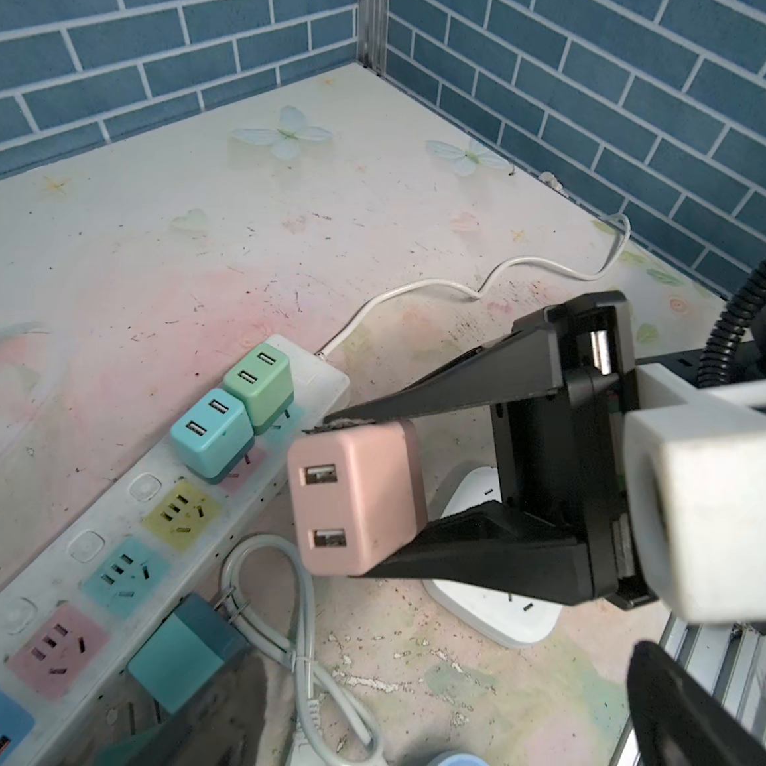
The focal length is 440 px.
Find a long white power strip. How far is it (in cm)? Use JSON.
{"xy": [51, 595], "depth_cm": 25.4}
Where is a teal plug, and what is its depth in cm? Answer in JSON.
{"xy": [210, 436], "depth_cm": 26.9}
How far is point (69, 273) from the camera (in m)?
0.407
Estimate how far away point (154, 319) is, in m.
0.398
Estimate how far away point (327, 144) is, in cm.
57.7
